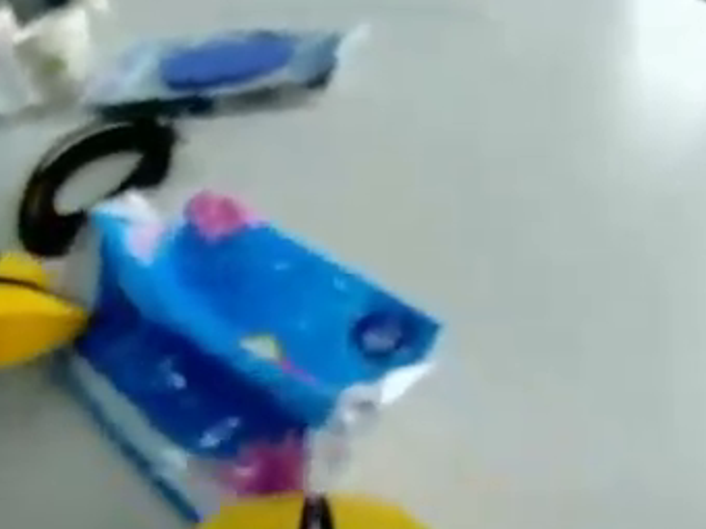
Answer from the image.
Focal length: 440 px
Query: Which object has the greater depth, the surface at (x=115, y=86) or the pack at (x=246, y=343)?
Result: the surface at (x=115, y=86)
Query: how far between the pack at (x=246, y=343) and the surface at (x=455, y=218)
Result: 11.4 cm
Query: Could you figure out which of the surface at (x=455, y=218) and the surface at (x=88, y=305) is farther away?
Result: the surface at (x=455, y=218)
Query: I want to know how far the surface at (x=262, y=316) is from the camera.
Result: 15.5 cm
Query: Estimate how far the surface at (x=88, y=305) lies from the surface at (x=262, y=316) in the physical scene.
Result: 7.9 cm
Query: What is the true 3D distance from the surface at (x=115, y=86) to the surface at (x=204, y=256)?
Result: 24.0 cm
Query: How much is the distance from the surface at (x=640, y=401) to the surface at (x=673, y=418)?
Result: 1.9 cm
